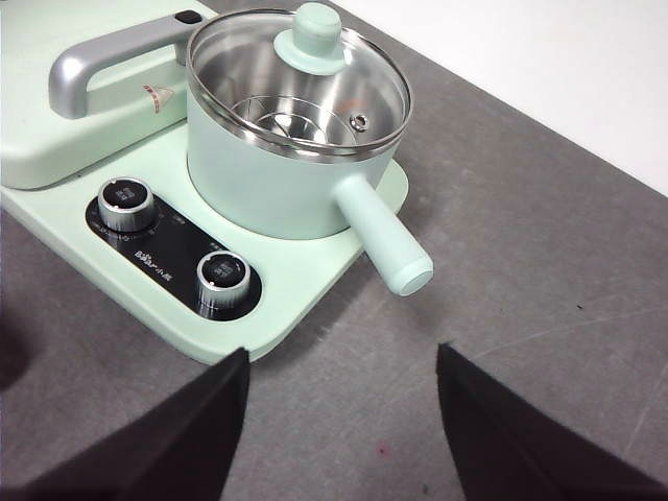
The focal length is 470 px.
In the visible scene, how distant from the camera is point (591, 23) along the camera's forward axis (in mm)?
567

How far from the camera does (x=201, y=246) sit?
0.32 metres

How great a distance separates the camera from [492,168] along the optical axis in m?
0.57

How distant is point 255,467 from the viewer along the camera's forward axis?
0.987 ft

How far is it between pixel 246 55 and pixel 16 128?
16.0 cm

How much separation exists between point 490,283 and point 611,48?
35.2 centimetres

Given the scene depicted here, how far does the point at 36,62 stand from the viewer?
1.113 ft

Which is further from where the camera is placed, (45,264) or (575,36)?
(575,36)

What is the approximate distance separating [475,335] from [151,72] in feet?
1.11

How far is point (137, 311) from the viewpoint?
29.4 cm

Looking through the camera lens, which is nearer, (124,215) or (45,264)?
(124,215)

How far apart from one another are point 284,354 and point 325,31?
0.740 feet

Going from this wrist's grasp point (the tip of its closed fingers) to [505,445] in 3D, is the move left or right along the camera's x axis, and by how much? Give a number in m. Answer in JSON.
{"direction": "right", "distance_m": 0.027}

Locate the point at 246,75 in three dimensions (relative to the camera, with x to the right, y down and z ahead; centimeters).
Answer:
(-7.2, -13.1, 35.5)

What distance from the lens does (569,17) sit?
0.58 m

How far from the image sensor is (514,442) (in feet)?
0.26

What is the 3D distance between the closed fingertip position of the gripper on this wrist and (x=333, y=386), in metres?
0.23

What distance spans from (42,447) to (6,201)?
0.16 m

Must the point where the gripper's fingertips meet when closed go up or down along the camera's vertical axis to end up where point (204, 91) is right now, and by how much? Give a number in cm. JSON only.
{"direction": "up", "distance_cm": 12.7}

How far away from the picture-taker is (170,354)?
33.0 cm

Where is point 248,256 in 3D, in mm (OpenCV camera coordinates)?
(-66, 5, 331)

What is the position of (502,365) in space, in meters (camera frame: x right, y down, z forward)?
(0.135, 0.099, 0.399)

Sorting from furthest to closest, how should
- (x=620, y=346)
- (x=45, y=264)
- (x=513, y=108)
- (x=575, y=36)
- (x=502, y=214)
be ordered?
(x=513, y=108)
(x=575, y=36)
(x=502, y=214)
(x=620, y=346)
(x=45, y=264)

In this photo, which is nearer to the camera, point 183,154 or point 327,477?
point 327,477

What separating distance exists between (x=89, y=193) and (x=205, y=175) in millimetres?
79

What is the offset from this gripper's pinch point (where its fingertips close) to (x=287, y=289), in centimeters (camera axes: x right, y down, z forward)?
(-3.9, -0.2, 19.9)

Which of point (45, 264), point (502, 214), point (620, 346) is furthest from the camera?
point (502, 214)
